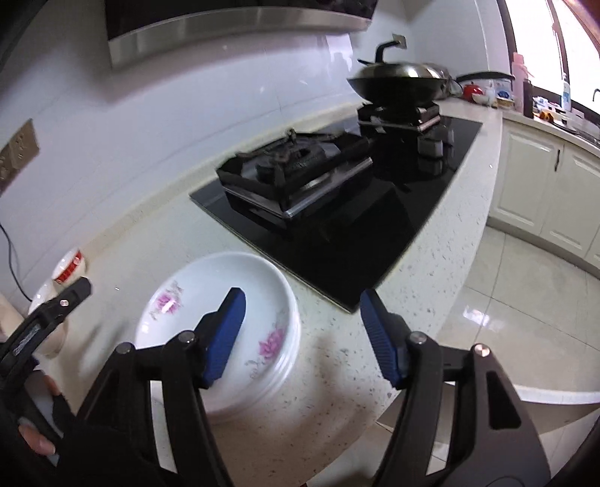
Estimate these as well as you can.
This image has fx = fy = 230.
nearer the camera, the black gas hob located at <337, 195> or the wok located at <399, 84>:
The black gas hob.
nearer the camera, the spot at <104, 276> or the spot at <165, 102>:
The spot at <104, 276>.
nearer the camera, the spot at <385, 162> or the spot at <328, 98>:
The spot at <385, 162>.
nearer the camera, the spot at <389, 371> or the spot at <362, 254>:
The spot at <389, 371>.
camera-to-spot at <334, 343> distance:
16.2 centimetres.
